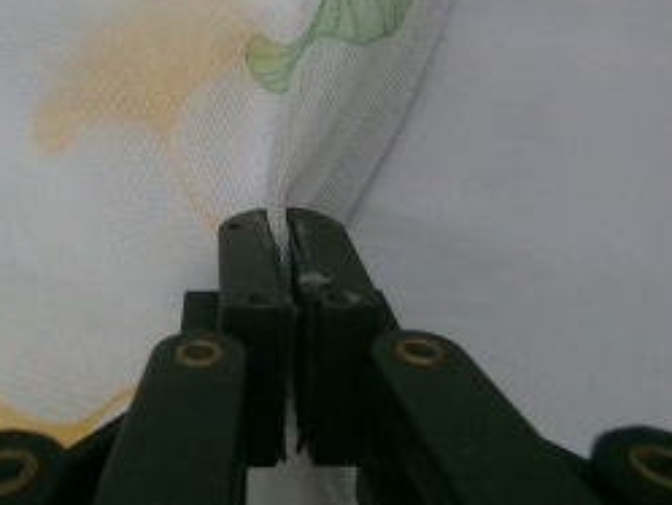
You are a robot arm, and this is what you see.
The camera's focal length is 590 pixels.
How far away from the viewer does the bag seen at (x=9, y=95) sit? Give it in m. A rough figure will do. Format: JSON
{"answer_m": 0.12}
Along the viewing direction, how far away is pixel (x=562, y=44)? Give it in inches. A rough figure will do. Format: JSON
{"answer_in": 5}
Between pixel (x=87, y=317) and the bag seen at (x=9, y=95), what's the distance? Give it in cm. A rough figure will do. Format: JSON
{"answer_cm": 6}
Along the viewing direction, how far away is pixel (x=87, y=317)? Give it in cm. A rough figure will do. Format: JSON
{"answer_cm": 11}
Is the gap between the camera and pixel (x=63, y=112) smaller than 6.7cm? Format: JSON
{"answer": false}
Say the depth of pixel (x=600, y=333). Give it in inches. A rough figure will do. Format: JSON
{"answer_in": 5}
